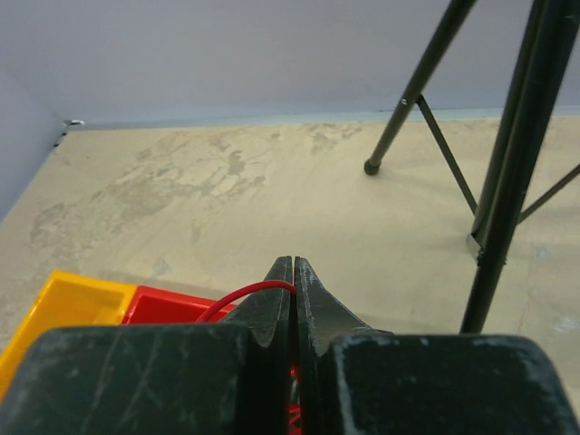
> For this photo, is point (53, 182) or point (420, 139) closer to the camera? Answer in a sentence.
Checking point (53, 182) against point (420, 139), the one with less depth is point (420, 139).
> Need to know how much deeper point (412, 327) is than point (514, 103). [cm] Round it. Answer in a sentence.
The depth offset of point (412, 327) relative to point (514, 103) is 13 cm.
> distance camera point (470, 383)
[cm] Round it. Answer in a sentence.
The range from the camera to point (470, 383) is 3 cm.
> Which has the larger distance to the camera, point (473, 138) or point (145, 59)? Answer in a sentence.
Between point (145, 59) and point (473, 138), the one that lies farther from the camera is point (145, 59).
